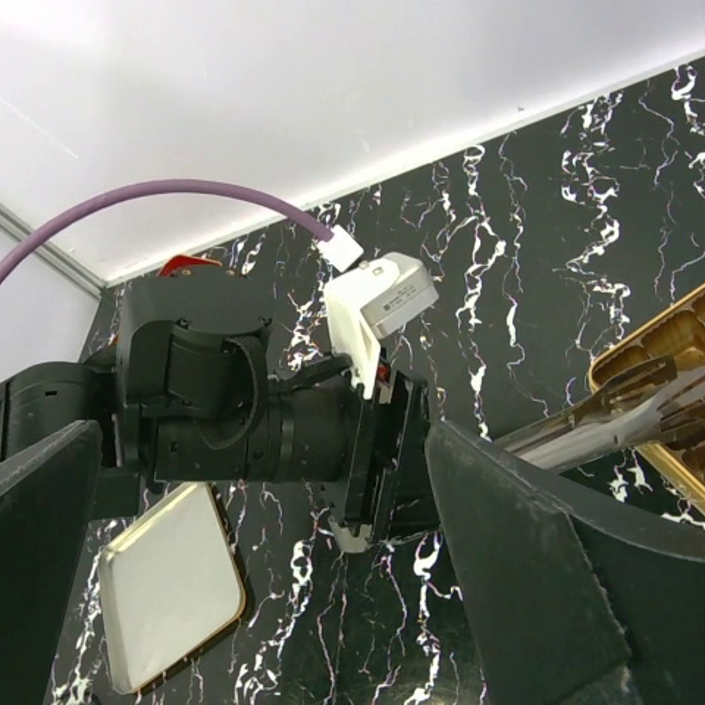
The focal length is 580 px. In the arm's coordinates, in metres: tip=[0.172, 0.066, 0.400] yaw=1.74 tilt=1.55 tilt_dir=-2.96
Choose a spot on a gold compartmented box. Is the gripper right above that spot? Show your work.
Gold compartmented box: pixel (692, 331)
Spot straight below the gripper: (585, 673)
Offset right in the picture ~ 0.155 m
Offset up in the picture ~ 0.208 m
Picture right, in the arm's axes = (cos(yaw), sin(yaw)) = (cos(1.74), sin(1.74)) = (-0.168, 0.986)
Picture up, in the arm's axes = (-sin(yaw), cos(yaw)) = (-0.986, -0.168)
Move = offset right * picture right + offset up * picture up = 0.155 * (-0.168, 0.986) + 0.208 * (-0.986, -0.168) = (-0.231, 0.118) m
New position = tip + move = (0.172, 0.066) + (-0.231, 0.118) = (-0.059, 0.184) m
Length of the move = sqrt((-0.231)**2 + 0.118**2) = 0.259 m
Lined up (within 0.02 m)? 0.259 >= 0.02, so no
